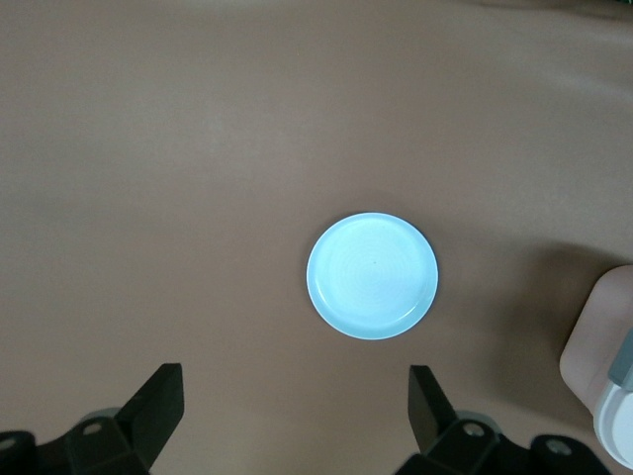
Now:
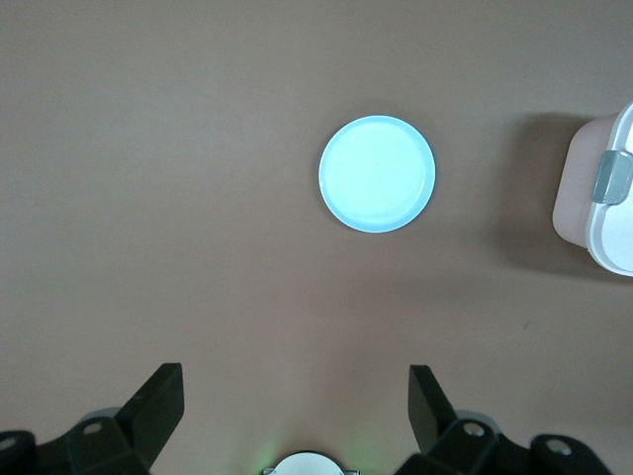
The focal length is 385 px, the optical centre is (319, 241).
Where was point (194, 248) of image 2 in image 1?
[162, 310]
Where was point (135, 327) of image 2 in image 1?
[86, 378]
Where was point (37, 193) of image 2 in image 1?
[8, 219]
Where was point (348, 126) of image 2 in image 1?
[350, 218]
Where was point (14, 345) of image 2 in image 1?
out of view
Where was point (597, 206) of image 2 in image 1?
[614, 387]
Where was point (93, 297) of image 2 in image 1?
[47, 338]
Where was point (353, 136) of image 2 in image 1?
[354, 228]
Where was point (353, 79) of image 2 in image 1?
[365, 167]
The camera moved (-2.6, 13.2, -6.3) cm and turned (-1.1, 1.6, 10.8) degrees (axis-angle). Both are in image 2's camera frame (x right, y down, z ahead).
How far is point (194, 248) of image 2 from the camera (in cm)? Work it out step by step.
Match in image 1: (162, 310)
Lens distortion: small
Without the rotation = (162, 310) rotated by (1.1, -1.6, -10.8) degrees = (165, 333)
Disparity in y = 333 - 248 = 85 px
Pixels from centre = 333 - 241 = 92 px
Depth = (focal length · move down - pixels from centre · move ahead) / disparity = (385 · 13.2 - 92 · (-6.3)) / 85 = (5082 - (-579.6)) / 85 = 5661.6 / 85 = 66.6 cm
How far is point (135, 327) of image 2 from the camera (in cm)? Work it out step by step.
Match in image 1: (86, 378)
Lens distortion: small
Without the rotation = (86, 378) rotated by (1.1, -1.6, -10.8) degrees = (103, 414)
Disparity in y = 414 - 327 = 87 px
Pixels from centre = 414 - 241 = 173 px
Depth = (focal length · move down - pixels from centre · move ahead) / disparity = (385 · 13.2 - 173 · (-6.3)) / 87 = (5082 - (-1089.9)) / 87 = 6171.9 / 87 = 70.9 cm
